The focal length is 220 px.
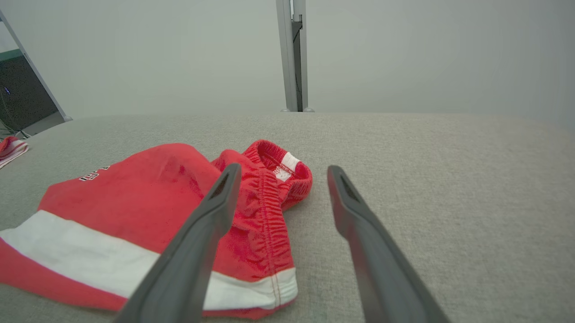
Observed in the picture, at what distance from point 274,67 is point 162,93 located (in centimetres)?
42.0

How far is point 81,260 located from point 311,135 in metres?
0.270

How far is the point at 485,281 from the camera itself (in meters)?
0.143

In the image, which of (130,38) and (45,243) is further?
(130,38)

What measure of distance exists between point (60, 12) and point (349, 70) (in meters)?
0.951

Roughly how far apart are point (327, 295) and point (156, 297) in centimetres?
12.5

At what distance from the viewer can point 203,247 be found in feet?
0.217

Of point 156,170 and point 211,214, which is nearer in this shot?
point 211,214

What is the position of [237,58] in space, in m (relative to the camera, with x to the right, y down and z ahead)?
(-0.149, -0.304, 0.662)

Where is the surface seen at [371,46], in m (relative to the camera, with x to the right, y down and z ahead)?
(0.227, -0.301, 0.582)

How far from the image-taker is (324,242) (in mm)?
176

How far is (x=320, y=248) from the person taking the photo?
0.566ft

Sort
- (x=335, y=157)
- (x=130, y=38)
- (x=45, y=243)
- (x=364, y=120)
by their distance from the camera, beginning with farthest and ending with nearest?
(x=130, y=38) → (x=364, y=120) → (x=335, y=157) → (x=45, y=243)

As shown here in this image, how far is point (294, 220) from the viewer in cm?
19.6

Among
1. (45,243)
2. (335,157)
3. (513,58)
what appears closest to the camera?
(45,243)

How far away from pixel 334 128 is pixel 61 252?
1.059 ft

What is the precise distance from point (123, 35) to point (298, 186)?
0.835m

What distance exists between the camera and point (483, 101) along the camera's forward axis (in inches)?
23.41

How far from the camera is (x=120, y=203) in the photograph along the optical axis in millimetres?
174

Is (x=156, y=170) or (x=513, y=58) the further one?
(x=513, y=58)

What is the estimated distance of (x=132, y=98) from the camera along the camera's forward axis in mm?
810

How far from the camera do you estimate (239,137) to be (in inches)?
13.16

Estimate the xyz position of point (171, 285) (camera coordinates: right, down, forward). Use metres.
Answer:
(-0.029, 0.032, 0.055)
